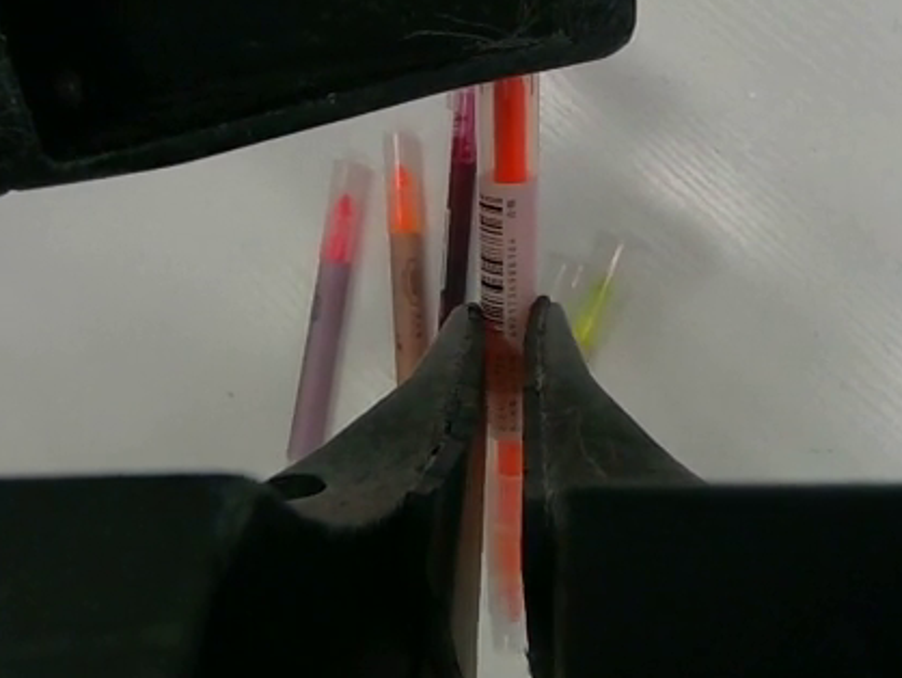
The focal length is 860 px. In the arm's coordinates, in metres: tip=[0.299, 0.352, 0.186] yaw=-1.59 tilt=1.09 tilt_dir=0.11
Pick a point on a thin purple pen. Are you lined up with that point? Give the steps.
Thin purple pen: at (454, 273)
Where the gripper would land if it went straight down: (635, 354)
Gap right in the picture: about -0.065 m
Gap up in the picture: about 0.030 m
Picture right, in the arm's axes = (cos(yaw), sin(yaw)) = (cos(-1.59), sin(-1.59)) = (-0.019, -1.000)
Picture up, in the arm's axes = (-sin(yaw), cos(yaw)) = (1.000, -0.019)
Move = gap right * picture right + gap up * picture up = -0.065 * (-0.019, -1.000) + 0.030 * (1.000, -0.019) = (0.031, 0.064) m
Target = tip + move = (0.299, 0.352) + (0.031, 0.064) = (0.330, 0.416) m
Length of the move = sqrt(0.031^2 + 0.064^2) = 0.071 m
Lined up (within 0.02 m)? 0.071 >= 0.02, so no
